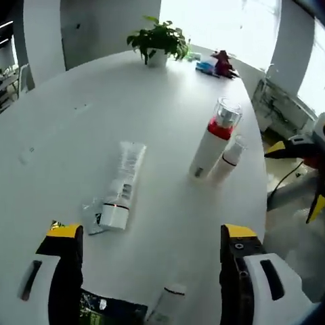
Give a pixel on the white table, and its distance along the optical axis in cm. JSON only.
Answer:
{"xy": [29, 169], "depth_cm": 23.4}

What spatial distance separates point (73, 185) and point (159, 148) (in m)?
0.202

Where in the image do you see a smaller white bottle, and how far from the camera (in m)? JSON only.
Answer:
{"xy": [228, 157], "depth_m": 0.212}

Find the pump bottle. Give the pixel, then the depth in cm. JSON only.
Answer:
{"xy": [214, 138], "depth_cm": 19.7}

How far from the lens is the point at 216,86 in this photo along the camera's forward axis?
0.675 metres

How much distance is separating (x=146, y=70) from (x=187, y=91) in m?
0.314

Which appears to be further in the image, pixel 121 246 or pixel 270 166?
pixel 270 166

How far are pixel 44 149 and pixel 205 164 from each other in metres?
0.375

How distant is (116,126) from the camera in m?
0.353

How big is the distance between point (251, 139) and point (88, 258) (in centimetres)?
52.9

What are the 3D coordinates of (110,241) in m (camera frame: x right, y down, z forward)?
(-0.080, 0.126, 0.192)

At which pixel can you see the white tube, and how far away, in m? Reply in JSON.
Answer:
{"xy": [122, 186], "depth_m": 0.225}

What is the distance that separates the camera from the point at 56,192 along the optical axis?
222 millimetres

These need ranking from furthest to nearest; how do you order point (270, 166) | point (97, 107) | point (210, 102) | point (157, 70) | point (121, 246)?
point (270, 166), point (157, 70), point (210, 102), point (97, 107), point (121, 246)

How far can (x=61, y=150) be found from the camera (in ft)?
0.926

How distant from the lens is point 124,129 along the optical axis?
0.349 meters

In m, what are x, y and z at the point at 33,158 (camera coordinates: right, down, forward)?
(-0.324, -0.012, 0.255)

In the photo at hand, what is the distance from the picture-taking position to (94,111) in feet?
1.272

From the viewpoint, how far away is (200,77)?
73.0 centimetres

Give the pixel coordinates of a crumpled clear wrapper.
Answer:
(93, 217)

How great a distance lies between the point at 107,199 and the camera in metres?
0.209

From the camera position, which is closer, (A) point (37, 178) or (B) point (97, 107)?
(A) point (37, 178)
